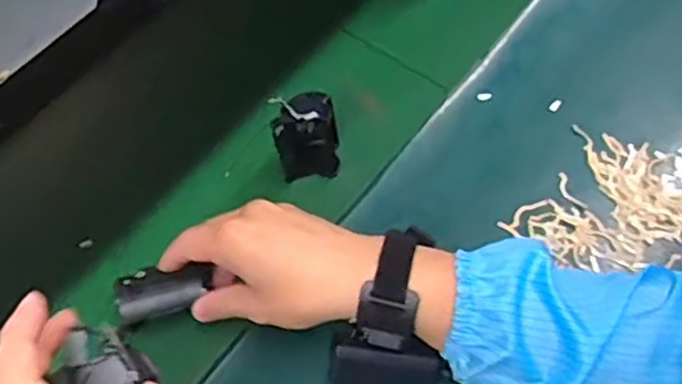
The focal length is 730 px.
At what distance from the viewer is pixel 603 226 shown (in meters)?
0.550

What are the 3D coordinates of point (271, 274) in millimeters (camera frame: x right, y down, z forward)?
(-43, 51, 454)

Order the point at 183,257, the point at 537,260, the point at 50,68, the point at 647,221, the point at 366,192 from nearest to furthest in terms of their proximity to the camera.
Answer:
1. the point at 537,260
2. the point at 183,257
3. the point at 647,221
4. the point at 366,192
5. the point at 50,68

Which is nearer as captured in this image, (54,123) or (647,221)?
(647,221)

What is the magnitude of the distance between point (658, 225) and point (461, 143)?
0.540 ft

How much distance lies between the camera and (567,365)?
0.420 meters

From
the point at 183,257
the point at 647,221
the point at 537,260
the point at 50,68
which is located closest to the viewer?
the point at 537,260

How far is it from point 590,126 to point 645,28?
0.113 meters

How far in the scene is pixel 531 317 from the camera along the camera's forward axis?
0.434m

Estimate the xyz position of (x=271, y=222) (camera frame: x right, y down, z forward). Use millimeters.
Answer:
(-44, 20, 465)

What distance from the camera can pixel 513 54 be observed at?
628 millimetres

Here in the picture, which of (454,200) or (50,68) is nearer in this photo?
(454,200)

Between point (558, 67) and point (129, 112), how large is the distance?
1.407 feet

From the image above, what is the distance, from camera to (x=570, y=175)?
0.581m

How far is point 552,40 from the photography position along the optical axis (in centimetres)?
63.1

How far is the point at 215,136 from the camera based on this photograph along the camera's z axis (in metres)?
0.790

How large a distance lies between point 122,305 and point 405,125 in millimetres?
273

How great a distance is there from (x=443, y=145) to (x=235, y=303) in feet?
0.744

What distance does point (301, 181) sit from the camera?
60.4 cm

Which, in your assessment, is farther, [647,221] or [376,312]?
[647,221]

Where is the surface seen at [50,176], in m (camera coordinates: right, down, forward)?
(-0.295, -0.016, 0.746)

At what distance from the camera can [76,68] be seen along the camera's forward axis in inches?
28.44

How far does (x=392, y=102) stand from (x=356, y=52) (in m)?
0.060
